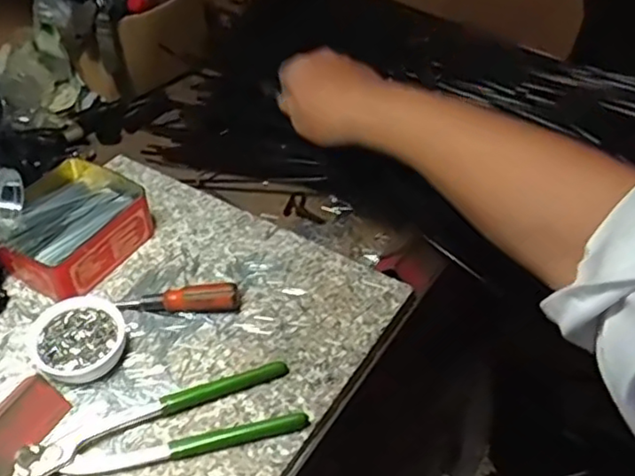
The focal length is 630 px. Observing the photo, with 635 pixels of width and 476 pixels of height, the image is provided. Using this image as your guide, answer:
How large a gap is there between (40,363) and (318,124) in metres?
0.283

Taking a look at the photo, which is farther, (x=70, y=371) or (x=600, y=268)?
(x=70, y=371)

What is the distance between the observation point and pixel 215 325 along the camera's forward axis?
1.702 ft

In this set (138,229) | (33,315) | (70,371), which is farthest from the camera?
(138,229)

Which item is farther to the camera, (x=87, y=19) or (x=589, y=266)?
(x=87, y=19)

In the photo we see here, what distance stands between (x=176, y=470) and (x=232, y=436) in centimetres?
4.5

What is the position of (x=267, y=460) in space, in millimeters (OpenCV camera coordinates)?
(-35, 157, 432)

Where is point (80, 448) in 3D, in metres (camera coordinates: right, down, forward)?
(-0.168, 0.149, 0.425)

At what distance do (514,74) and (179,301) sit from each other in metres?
0.389

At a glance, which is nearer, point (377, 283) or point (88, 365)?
point (88, 365)

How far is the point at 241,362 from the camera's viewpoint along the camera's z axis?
491 mm

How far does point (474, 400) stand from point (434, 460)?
11.1 cm

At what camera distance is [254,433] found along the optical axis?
44.0 centimetres

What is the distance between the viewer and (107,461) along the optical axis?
0.423 m

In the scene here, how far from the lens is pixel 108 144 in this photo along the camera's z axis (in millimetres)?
751

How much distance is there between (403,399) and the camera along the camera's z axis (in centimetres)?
89.8

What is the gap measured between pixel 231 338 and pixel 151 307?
7.4 centimetres

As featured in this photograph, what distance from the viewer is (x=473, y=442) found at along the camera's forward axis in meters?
0.927

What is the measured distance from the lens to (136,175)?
2.186ft

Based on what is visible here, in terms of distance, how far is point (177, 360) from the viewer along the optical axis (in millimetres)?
491

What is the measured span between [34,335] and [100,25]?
1.257 feet

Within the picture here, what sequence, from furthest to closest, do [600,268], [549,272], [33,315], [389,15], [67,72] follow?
[67,72] > [389,15] > [33,315] > [549,272] > [600,268]

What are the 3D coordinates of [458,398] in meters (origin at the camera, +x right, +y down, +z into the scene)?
(0.200, 0.230, 0.903)
